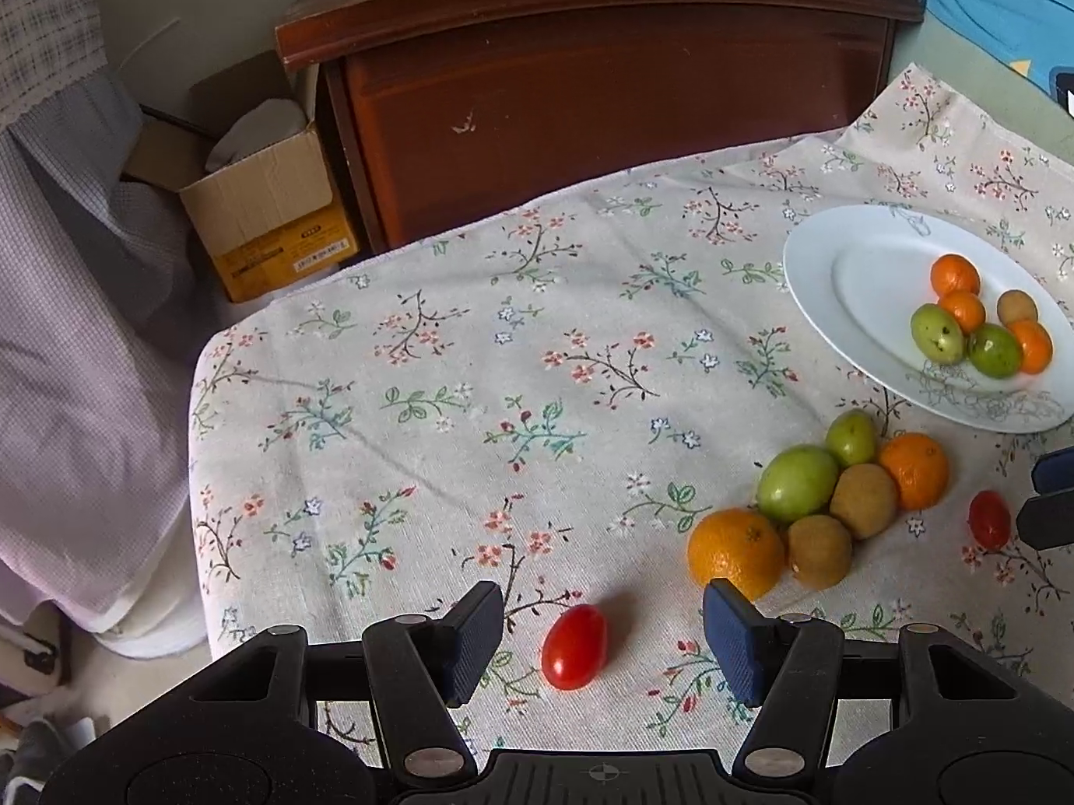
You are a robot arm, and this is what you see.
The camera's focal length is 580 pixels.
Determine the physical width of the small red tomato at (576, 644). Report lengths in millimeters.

21mm

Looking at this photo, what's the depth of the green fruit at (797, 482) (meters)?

0.212m

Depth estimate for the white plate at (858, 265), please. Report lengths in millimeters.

324mm

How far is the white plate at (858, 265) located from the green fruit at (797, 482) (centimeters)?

18.9cm

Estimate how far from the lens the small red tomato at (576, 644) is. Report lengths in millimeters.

182mm

